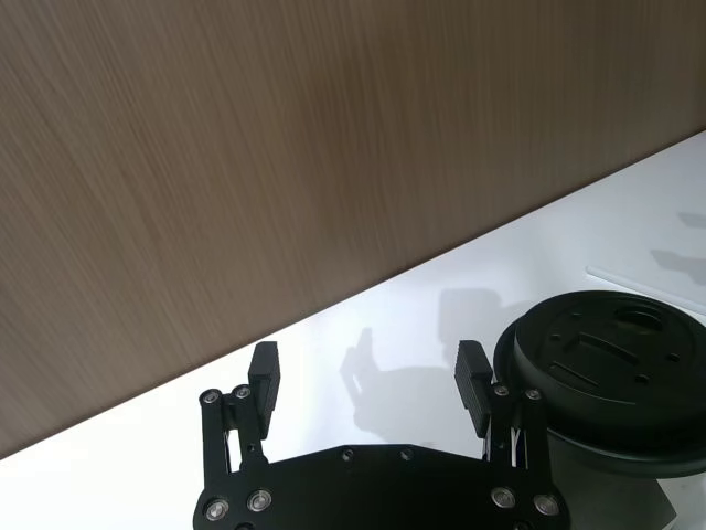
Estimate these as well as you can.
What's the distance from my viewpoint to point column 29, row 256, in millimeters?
Roughly 294 mm.
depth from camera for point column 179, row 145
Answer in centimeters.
The depth is 31.0 cm.
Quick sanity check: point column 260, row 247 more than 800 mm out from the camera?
no
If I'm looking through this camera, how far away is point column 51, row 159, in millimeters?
The camera is 279 mm from point column 51, row 159.
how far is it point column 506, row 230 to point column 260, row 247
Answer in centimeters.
Best guess: 26.6 cm.
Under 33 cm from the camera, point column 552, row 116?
no
